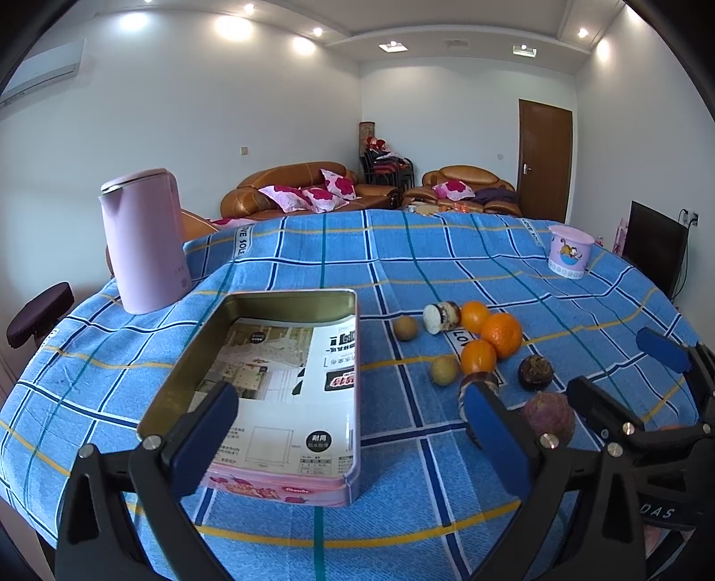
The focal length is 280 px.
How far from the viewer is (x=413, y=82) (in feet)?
10.574

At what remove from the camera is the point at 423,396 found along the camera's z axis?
21.6cm

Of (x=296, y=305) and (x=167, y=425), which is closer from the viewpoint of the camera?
(x=167, y=425)

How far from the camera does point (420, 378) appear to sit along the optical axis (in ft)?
0.767

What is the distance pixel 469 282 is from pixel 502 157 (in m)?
4.147

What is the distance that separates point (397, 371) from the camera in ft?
0.798

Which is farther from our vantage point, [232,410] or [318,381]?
[318,381]

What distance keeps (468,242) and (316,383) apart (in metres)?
0.411

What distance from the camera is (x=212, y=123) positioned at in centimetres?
190.5

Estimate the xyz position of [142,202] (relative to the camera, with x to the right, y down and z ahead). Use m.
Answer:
(-0.296, -0.148, 0.288)

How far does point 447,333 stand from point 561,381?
0.142m

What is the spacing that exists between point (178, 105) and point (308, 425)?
268.8cm

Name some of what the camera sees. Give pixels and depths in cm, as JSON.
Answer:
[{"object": "metal tin", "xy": [286, 385], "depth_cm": 23.4}]

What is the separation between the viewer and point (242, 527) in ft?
0.393

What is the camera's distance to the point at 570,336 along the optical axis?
25.7 centimetres

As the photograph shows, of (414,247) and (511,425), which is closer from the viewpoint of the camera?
(511,425)

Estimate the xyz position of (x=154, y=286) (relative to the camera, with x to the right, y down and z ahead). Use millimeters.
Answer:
(-301, -30, 343)

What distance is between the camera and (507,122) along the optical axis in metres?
2.892
